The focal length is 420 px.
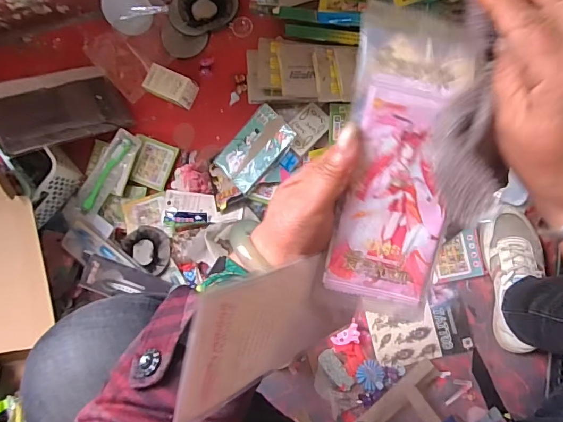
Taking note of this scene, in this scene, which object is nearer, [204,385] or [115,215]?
[204,385]

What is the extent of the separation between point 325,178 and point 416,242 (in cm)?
7.4

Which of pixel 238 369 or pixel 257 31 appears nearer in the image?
pixel 238 369

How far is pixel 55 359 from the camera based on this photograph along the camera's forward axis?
1.125ft

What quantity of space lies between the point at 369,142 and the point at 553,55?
0.106 m

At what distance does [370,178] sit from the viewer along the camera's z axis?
259 millimetres

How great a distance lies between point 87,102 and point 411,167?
2.513 ft

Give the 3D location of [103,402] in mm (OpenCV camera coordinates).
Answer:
(-118, 128, 294)

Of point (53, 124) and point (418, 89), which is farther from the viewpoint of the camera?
point (53, 124)

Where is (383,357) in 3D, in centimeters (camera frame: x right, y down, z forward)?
(18.1, 25.9, 73.2)

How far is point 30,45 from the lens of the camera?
3.139ft

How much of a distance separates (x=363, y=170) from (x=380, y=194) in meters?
0.019

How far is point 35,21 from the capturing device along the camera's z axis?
3.034ft

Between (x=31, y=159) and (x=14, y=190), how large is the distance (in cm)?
10.0

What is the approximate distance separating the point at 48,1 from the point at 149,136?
309 mm

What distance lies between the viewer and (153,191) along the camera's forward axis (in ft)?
2.837

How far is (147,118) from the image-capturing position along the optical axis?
0.868 meters

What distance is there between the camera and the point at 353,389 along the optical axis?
737mm

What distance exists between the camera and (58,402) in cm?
33.2

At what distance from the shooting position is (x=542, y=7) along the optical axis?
22.0cm

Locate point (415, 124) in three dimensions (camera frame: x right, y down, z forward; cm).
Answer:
(8.0, -5.1, 24.6)
